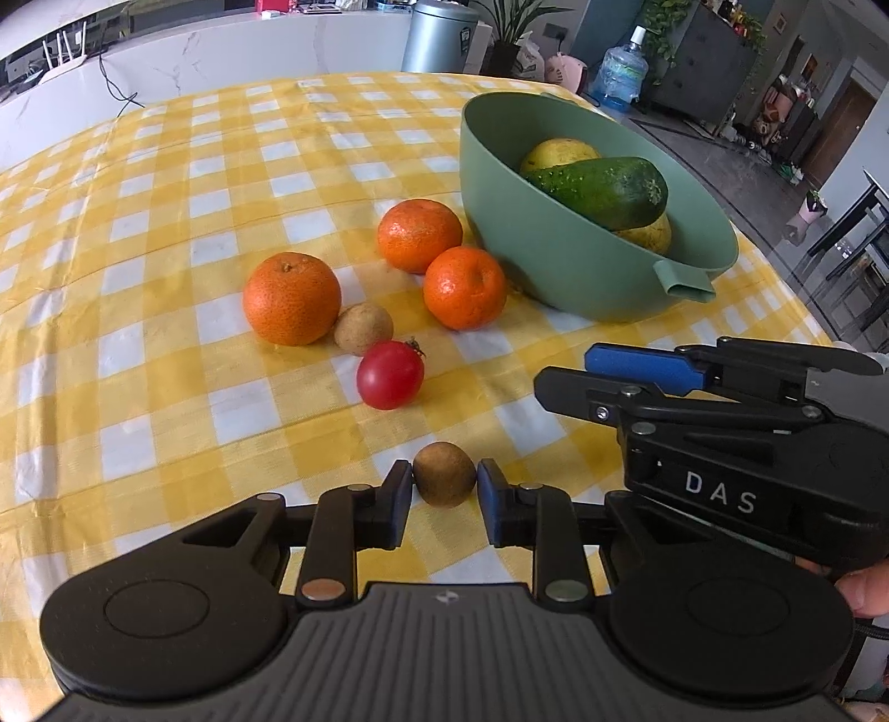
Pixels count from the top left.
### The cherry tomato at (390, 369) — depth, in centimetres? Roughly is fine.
about 18 centimetres

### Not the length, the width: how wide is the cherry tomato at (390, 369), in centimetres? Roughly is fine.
about 3 centimetres

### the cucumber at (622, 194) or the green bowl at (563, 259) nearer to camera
the cucumber

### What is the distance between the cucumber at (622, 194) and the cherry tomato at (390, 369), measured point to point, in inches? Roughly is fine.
about 5 inches

